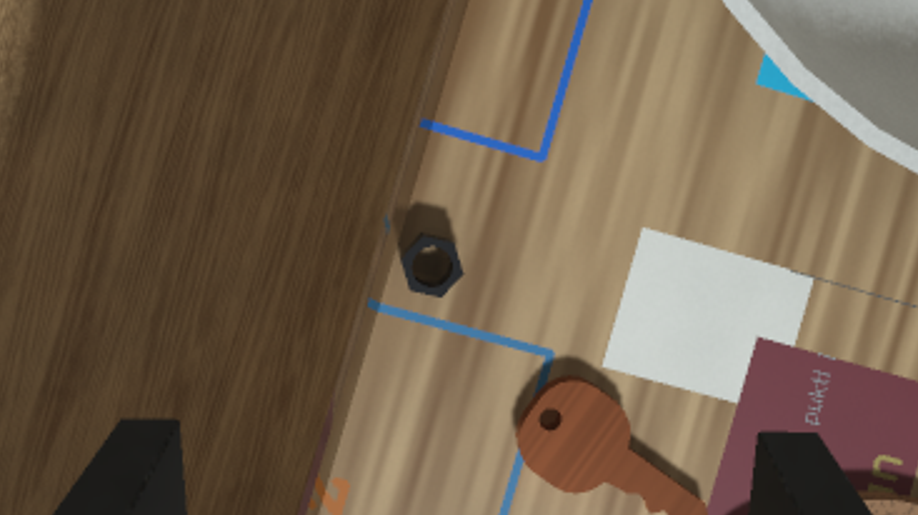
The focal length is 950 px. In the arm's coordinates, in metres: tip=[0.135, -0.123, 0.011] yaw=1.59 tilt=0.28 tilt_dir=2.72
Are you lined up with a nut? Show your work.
Nut: at (446, 278)
Spot straight below the gripper: (415, 302)
Gap right in the image: about 0.005 m
Gap up in the image: about 0.005 m
Image right, in the arm's axes = (cos(yaw), sin(yaw)) = (cos(1.59), sin(1.59)) = (-0.019, 1.000)
Image up, in the arm's axes = (-sin(yaw), cos(yaw)) = (-1.000, -0.019)
Move = gap right * image right + gap up * image up = 0.005 * (-0.019, 1.000) + 0.005 * (-1.000, -0.019) = (-0.005, 0.005) m
Target = tip + move = (0.135, -0.123) + (-0.005, 0.005) = (0.130, -0.118) m
Length of the move = sqrt((-0.005)^2 + 0.005^2) = 0.007 m
Lined up (within 0.02 m)? 0.007 < 0.02, so yes
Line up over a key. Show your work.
Key: at (599, 451)
Spot straight below the gripper: (415, 302)
Gap right in the image: about 0.032 m
Gap up in the image: about -0.027 m
Image right, in the arm's axes = (cos(yaw), sin(yaw)) = (cos(1.59), sin(1.59)) = (-0.019, 1.000)
Image up, in the arm's axes = (-sin(yaw), cos(yaw)) = (-1.000, -0.019)
Move = gap right * image right + gap up * image up = 0.032 * (-0.019, 1.000) + (-0.027) * (-1.000, -0.019) = (0.026, 0.033) m
Target = tip + move = (0.135, -0.123) + (0.026, 0.033) = (0.161, -0.090) m
Length of the move = sqrt(0.026^2 + 0.033^2) = 0.042 m
Lined up to begin with (within 0.02 m)? 0.042 >= 0.02, so no
